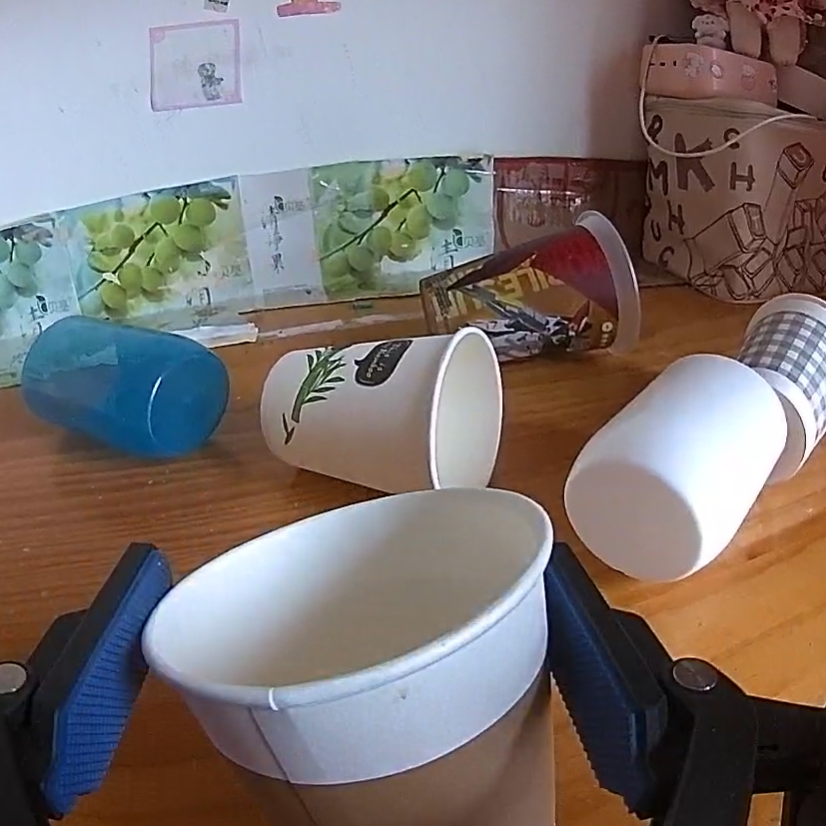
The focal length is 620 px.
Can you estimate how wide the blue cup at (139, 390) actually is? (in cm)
5.9 cm.
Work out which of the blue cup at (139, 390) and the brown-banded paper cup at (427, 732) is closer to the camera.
The brown-banded paper cup.
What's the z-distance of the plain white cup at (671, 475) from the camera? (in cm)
16.7 cm.
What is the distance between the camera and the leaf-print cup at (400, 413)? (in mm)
212 mm.
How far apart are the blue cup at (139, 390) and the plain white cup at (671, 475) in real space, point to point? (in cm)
21.7 cm.
